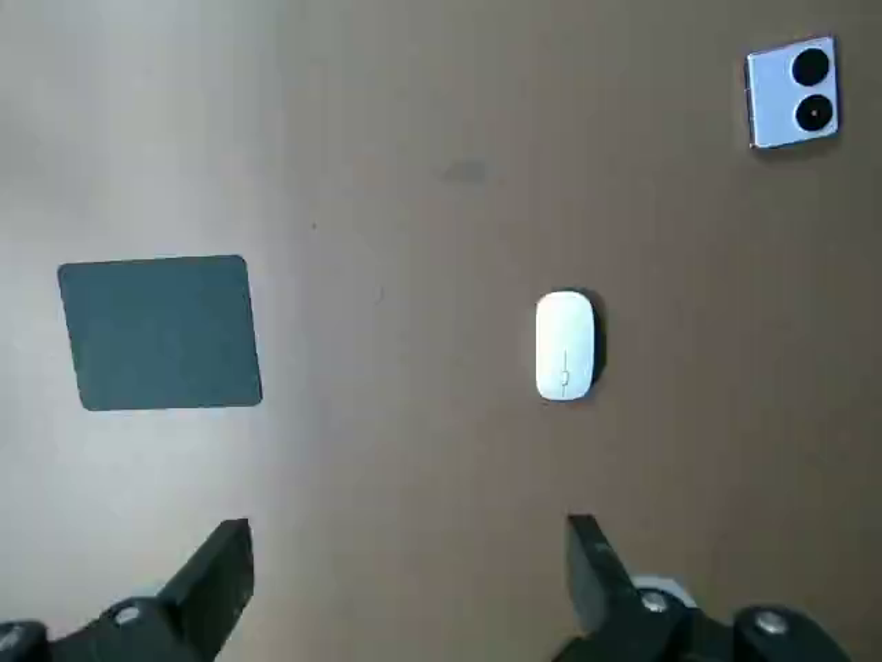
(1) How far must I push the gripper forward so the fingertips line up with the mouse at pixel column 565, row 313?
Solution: Approximately 0.385 m.
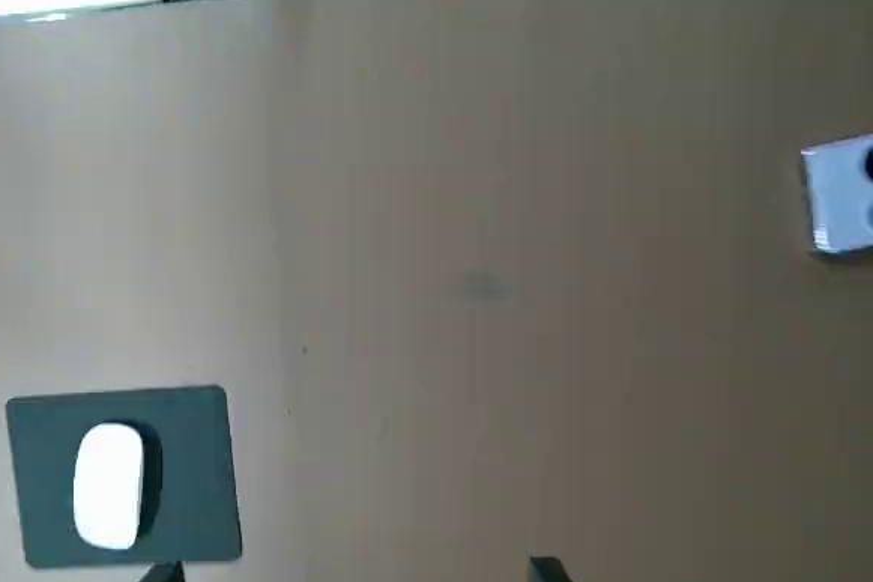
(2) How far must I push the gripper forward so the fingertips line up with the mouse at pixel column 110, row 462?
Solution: Approximately 0.347 m.
